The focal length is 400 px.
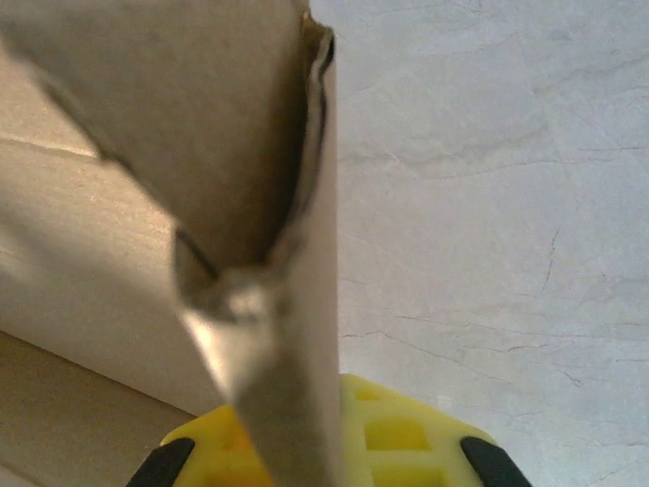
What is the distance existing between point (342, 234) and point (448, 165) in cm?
8.3

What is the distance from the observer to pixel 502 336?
27.7 centimetres

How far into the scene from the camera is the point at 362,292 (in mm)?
278

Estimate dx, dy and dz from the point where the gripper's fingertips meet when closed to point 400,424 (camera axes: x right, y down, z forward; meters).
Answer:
(0.013, -0.003, -0.022)

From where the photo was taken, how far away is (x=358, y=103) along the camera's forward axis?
25.6 centimetres

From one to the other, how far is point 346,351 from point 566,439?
0.570 ft

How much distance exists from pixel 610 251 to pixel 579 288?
1.24 inches

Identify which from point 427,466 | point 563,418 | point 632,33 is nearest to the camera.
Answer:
point 427,466

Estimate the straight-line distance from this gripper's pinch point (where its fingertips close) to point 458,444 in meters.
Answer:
0.038

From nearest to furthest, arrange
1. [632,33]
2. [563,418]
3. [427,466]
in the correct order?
[427,466] < [632,33] < [563,418]

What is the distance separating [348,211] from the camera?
0.879 ft

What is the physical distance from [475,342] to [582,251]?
0.094 m

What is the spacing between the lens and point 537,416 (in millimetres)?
286

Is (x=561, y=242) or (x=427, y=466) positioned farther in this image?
(x=561, y=242)

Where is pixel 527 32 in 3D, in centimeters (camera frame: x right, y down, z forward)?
(12.8, -13.0, 24.2)

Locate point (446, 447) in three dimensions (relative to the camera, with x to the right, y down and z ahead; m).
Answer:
(0.019, 0.031, 0.060)

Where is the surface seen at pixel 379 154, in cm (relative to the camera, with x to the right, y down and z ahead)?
(3.9, -5.9, 26.0)

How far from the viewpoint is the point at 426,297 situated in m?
0.275

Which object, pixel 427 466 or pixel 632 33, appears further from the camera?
pixel 632 33

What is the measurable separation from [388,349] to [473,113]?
169mm

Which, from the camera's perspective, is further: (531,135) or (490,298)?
(490,298)

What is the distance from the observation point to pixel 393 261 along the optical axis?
0.272 m

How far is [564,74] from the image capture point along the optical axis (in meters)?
0.245

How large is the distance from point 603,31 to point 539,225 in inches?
4.78

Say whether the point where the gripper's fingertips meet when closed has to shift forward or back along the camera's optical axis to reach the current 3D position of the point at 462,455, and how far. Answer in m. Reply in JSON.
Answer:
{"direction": "back", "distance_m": 0.034}

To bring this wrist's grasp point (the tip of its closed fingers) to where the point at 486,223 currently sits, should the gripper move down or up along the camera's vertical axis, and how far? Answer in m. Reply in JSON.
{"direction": "up", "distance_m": 0.049}

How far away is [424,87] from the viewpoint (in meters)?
0.251
